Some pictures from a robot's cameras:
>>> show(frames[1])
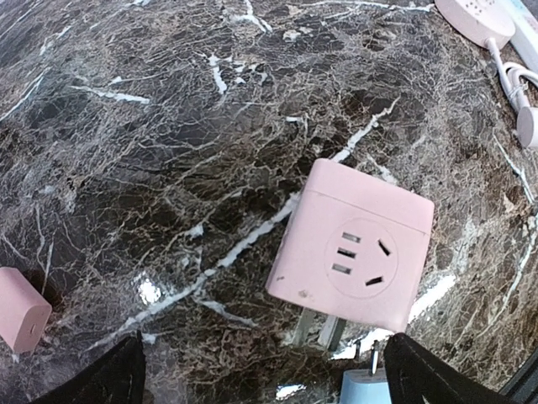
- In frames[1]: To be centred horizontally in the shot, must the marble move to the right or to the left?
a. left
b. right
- b
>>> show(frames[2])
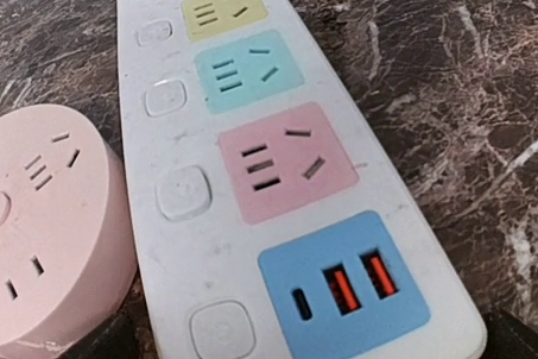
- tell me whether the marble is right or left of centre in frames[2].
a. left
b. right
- b
